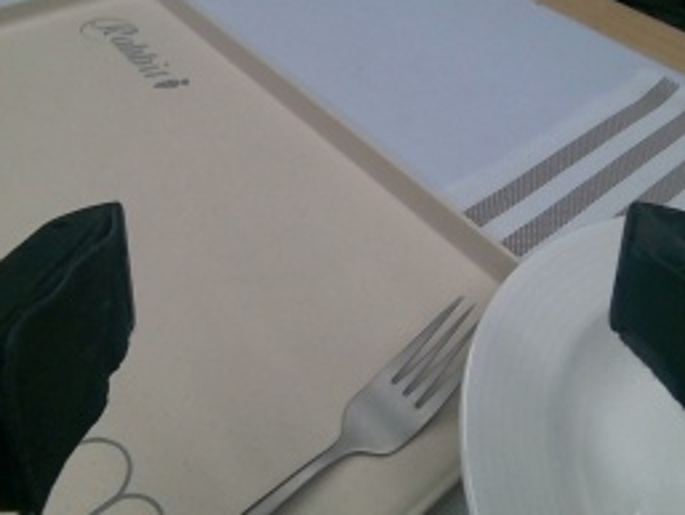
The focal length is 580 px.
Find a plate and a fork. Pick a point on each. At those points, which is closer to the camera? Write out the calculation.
Plate: at (579, 444), depth ≈ 18.3 cm
Fork: at (401, 401), depth ≈ 20.4 cm
Compare the depths: 18.3 < 20.4
Closer to the camera: plate
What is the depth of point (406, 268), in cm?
24.8
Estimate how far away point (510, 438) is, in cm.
16.7
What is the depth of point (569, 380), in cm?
18.9
